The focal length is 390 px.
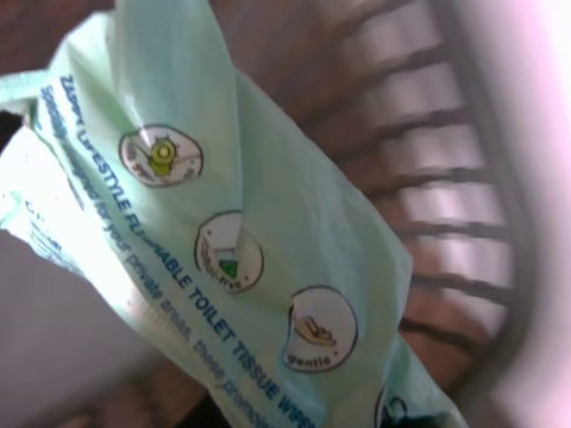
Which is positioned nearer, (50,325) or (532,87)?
(50,325)

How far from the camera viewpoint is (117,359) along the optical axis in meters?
0.32

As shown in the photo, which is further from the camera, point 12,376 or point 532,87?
point 532,87

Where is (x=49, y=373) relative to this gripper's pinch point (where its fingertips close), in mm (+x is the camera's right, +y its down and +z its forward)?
(-183, 88, 205)

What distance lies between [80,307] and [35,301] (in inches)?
1.23

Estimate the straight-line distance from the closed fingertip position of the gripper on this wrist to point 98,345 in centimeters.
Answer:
27.9

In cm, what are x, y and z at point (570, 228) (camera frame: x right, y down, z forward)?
(29.6, 1.5, 38.3)

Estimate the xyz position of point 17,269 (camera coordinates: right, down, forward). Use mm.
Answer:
(-203, 42, 300)

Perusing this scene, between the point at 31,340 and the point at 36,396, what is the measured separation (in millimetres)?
41

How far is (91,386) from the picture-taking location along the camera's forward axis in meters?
0.31

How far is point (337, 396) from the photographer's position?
0.206 feet

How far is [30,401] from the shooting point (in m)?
0.29

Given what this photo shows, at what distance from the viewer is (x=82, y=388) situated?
307mm

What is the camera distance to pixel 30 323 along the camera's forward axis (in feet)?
0.98

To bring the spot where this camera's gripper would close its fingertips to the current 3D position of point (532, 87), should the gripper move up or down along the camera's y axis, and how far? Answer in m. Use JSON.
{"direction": "up", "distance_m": 0.155}

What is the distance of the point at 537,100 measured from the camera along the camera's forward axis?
0.36m

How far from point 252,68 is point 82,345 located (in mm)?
260

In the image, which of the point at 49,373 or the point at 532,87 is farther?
the point at 532,87

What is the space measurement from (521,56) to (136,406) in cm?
44.1

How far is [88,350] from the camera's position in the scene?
313mm

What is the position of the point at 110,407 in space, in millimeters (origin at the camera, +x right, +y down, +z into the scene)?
(-129, 142, 288)

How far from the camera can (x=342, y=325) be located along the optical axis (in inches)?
2.51

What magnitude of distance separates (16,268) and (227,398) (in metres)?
0.31
